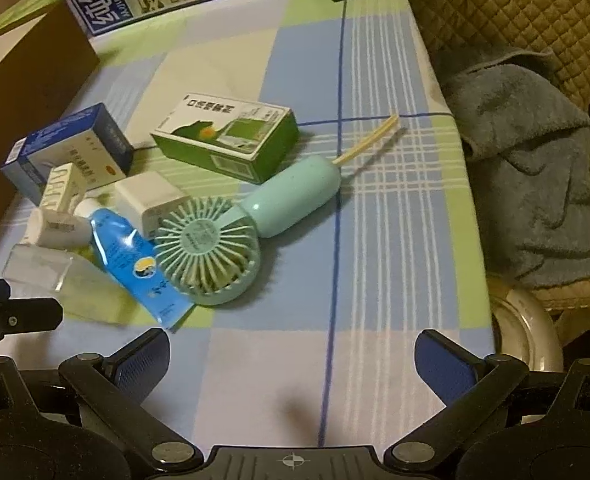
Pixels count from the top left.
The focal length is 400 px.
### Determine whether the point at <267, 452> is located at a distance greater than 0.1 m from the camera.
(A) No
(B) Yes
A

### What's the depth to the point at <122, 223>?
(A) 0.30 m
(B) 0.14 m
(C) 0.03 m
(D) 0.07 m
A

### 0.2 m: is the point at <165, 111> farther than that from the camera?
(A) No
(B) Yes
B

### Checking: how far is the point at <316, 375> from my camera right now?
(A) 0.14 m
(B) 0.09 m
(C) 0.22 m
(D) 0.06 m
C

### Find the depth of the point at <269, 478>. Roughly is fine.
0.05 m.

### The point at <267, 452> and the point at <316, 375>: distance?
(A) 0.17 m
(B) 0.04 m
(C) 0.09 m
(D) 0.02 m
A

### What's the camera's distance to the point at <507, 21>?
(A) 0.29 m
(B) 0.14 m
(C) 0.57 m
C

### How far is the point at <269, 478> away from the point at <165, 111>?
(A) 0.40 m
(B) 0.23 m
A

